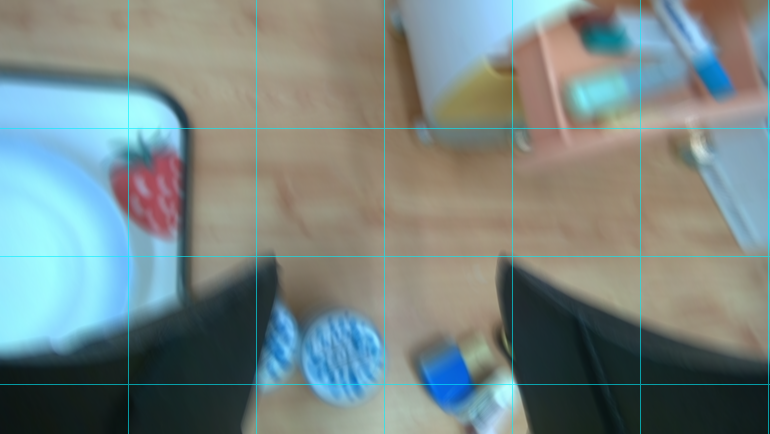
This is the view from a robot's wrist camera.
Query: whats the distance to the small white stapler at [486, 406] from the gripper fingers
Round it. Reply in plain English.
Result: The fingertips are 28 cm from the small white stapler at [486, 406].
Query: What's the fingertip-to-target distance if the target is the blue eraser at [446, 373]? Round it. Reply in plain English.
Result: My estimate: 25 cm.
